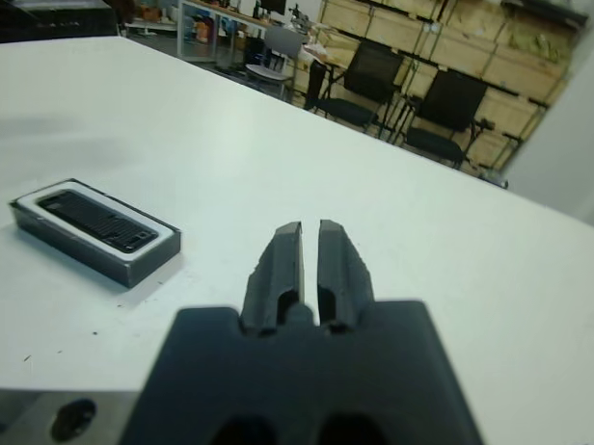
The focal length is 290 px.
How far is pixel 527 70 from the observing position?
209.6cm

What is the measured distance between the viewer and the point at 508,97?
217.4 centimetres

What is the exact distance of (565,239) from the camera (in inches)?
17.74

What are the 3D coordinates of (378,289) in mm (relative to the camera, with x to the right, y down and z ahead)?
(72, 59, 247)

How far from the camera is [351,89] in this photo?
2.42 m

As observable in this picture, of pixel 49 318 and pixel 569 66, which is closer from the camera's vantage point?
pixel 49 318

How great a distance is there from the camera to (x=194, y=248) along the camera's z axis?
0.769 ft

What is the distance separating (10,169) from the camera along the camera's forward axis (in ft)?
0.85

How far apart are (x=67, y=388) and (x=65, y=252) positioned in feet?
0.32

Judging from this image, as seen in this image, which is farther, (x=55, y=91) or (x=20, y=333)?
(x=55, y=91)

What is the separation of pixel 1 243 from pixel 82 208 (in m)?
0.06

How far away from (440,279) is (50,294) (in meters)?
0.31

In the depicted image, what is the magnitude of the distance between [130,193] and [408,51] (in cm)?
284.6

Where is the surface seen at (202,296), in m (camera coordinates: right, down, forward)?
(-0.066, 0.051, 0.198)

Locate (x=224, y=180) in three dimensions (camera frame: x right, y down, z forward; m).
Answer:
(-0.083, -0.047, 0.332)

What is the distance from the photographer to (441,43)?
92.20 inches

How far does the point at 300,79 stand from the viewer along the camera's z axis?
260.4 centimetres

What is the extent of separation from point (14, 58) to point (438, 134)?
2.47 m

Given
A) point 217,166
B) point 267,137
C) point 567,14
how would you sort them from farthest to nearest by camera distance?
1. point 567,14
2. point 267,137
3. point 217,166

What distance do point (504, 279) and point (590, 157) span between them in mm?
2290

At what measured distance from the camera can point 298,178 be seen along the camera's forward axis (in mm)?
381

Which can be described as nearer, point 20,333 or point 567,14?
point 20,333

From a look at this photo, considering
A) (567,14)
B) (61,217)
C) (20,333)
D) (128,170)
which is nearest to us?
(20,333)
